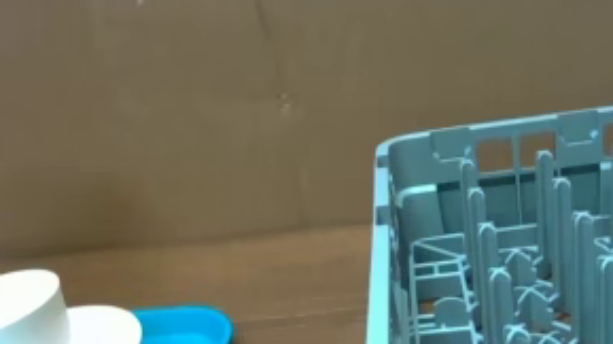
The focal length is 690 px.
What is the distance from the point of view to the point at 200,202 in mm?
662

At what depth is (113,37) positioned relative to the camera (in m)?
0.616

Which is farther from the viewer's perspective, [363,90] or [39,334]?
[363,90]

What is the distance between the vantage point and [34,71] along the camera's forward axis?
64.1 centimetres

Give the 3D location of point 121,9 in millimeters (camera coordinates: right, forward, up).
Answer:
(-151, 605, 132)

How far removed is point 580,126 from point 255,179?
28.9cm

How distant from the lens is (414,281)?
18.50 inches

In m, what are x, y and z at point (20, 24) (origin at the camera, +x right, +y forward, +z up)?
(-0.241, 0.626, 0.123)

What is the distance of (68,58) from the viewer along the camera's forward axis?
2.070 ft

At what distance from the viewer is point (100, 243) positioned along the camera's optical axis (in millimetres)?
700

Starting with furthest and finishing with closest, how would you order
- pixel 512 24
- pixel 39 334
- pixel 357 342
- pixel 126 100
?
pixel 126 100 > pixel 512 24 > pixel 357 342 > pixel 39 334

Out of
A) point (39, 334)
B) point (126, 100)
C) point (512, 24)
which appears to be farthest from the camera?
point (126, 100)

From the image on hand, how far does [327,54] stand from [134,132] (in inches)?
7.58

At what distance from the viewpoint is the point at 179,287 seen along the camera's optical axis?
0.588 metres

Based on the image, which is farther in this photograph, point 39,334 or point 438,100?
point 438,100

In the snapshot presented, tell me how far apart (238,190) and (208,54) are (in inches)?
4.91

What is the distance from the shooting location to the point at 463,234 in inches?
19.39

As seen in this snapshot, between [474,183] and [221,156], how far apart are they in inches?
9.66

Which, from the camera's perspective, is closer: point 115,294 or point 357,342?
point 357,342

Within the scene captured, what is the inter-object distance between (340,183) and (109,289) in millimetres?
224

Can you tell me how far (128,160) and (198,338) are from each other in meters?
0.230

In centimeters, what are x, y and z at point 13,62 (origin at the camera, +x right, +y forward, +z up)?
(-25.4, 64.2, 9.3)

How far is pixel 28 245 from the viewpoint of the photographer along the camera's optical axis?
717 mm
